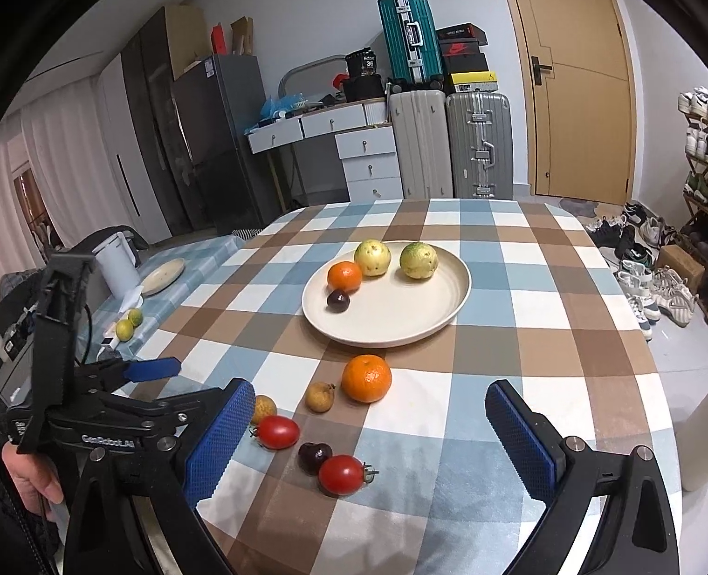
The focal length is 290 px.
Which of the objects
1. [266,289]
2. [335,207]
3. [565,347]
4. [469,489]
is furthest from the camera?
[335,207]

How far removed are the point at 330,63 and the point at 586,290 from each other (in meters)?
2.43

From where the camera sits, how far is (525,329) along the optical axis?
270mm

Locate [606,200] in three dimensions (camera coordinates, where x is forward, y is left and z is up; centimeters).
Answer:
(175.6, -227.9, 85.8)

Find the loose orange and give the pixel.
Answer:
[367, 378]

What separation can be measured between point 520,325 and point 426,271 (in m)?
0.14

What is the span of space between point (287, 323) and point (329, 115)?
5.668 ft

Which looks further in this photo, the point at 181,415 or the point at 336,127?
the point at 336,127

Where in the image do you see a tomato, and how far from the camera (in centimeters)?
(341,473), 16.9 centimeters

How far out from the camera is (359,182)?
186.8cm

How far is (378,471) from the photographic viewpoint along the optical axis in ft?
0.58

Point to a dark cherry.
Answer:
[313,456]

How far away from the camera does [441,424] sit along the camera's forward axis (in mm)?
210

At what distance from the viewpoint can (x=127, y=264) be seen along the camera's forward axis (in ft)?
3.06

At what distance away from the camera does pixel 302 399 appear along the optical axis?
261 millimetres

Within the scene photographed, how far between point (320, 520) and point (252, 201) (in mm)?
2418

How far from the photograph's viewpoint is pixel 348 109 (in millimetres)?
1570

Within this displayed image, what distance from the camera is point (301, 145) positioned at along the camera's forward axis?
228.7 cm

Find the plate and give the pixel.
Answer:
[455, 309]

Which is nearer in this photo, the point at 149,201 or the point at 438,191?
the point at 438,191

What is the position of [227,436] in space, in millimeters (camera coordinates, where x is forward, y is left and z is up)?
(81, 44, -50)
